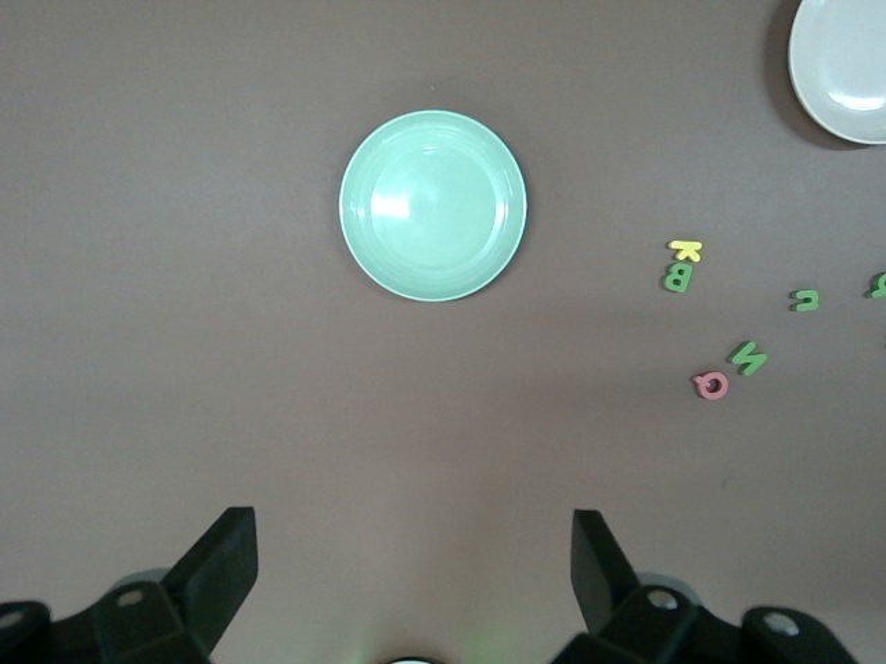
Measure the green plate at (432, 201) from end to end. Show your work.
Real size ≈ 19.8 cm
Opposite edges: (432, 111), (432, 300)
Apparent size = 300 - 111 = 189 px
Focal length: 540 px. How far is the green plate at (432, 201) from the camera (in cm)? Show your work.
Depth = focal length × real size / apparent size = 540 × 19.8 / 189 = 56.6 cm
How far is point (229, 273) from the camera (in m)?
0.611
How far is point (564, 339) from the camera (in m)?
0.617
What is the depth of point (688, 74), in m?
0.564
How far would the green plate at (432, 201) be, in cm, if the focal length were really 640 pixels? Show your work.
Depth = focal length × real size / apparent size = 640 × 19.8 / 189 = 67.0 cm
